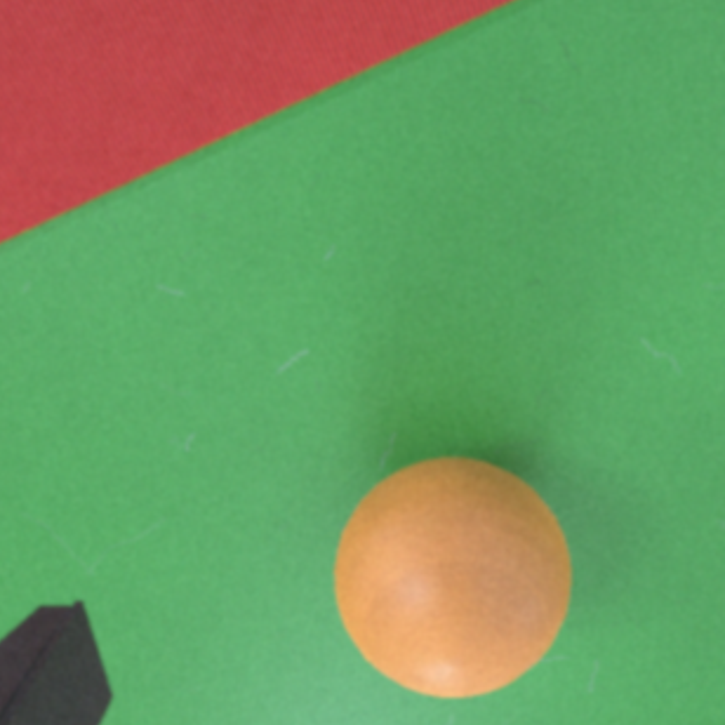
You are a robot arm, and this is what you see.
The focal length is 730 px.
Prompt: Along the viewing direction, how far away is the ball at pixel <453, 577>, in centimeters? Leave out the unit.
Response: 16.9

Prompt: Does the surface at <20, 81> appear deeper in the image than the surface at <215, 191>? Write 1 for yes and 0 for no.
Response: 1

Prompt: Distance from the ball at pixel <453, 577> to the surface at <215, 191>, in centimeters? Leave out the unit.
Response: 11.5

Prompt: At what distance from the camera does the surface at <38, 243> appear, in centimeters? Leave out the unit.
Response: 20.8

Prompt: Estimate the true distance between the surface at <224, 417> and the surface at <479, 274>. In centimeters, please. Leave out the unit.
Response: 8.7

Prompt: Let me check the distance from the surface at <38, 243> to the surface at <455, 669>. In centimeters, please. Leave out the unit.
Response: 15.6

